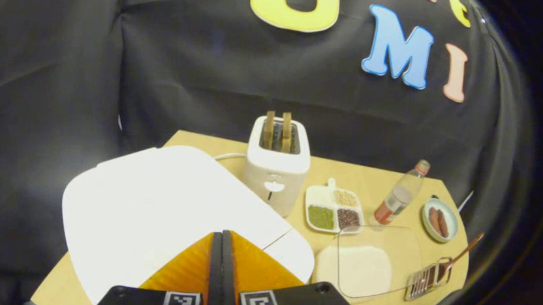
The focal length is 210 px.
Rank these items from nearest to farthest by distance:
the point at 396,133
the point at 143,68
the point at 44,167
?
the point at 44,167
the point at 143,68
the point at 396,133

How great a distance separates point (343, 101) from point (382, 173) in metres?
0.35

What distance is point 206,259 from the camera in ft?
0.34

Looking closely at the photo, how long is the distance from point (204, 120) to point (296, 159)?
0.52 m

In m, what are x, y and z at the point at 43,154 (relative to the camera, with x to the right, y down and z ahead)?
(-0.782, 0.024, 0.397)

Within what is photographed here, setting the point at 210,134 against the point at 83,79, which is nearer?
the point at 83,79

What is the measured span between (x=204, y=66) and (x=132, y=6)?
44.2 cm

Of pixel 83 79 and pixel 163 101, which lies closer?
pixel 83 79

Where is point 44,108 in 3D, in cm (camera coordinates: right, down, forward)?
(-72.6, -16.3, 35.8)

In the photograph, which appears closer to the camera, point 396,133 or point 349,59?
point 349,59

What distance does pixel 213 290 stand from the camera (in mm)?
73

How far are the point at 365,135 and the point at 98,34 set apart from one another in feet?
3.79

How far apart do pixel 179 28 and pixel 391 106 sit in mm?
891

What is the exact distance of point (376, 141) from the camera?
0.83 m

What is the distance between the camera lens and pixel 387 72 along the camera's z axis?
2.185 feet

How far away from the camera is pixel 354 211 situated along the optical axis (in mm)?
548

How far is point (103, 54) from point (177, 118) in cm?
45.0

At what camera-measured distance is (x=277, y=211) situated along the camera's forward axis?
1.632 feet

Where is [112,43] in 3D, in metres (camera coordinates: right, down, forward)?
(-0.587, -0.493, 0.529)

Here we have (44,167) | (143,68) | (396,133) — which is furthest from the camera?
(396,133)

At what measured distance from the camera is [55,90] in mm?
377

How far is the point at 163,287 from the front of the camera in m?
0.07

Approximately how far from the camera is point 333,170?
72.8cm
